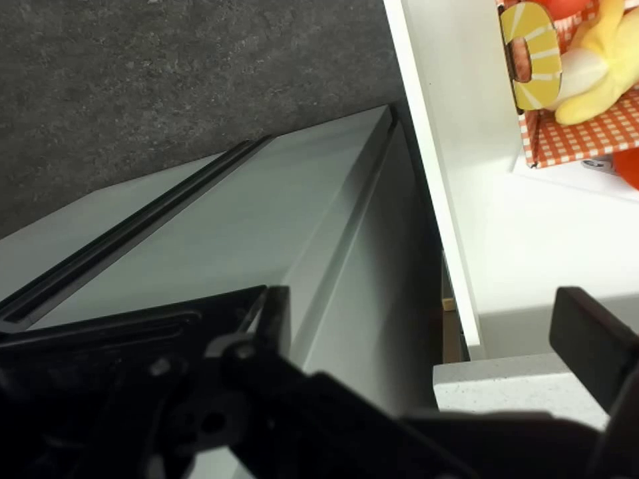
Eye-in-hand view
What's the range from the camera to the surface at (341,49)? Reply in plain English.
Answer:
In camera coordinates, the surface at (341,49) has a depth of 119.9 centimetres.
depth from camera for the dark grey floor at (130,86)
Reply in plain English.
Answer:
In this image, the depth of the dark grey floor at (130,86) is roughly 137.6 centimetres.
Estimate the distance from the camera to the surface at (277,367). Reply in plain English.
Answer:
The distance between the lens and the surface at (277,367) is 10.9 centimetres.
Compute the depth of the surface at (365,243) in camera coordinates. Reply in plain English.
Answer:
The z-distance from the camera to the surface at (365,243) is 63.0 centimetres.
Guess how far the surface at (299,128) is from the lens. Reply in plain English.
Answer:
The picture puts the surface at (299,128) at a depth of 130.6 centimetres.
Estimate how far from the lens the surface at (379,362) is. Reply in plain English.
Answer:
The surface at (379,362) has a depth from the camera of 58.3 centimetres.
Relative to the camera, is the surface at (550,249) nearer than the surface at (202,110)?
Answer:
Yes.
